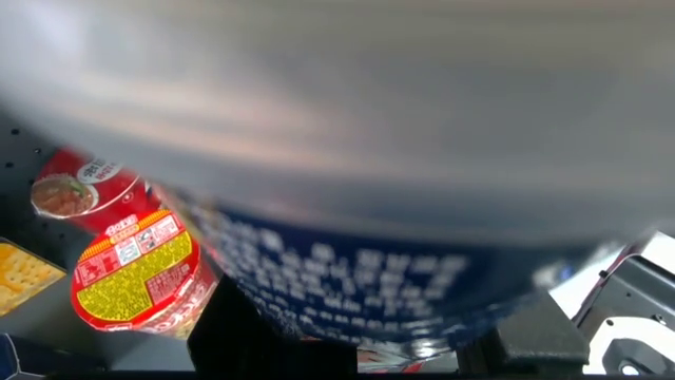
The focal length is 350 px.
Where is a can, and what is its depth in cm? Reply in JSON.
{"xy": [143, 280], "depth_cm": 24.7}
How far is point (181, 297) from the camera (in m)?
0.244
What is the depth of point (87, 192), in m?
0.292
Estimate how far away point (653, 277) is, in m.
0.404
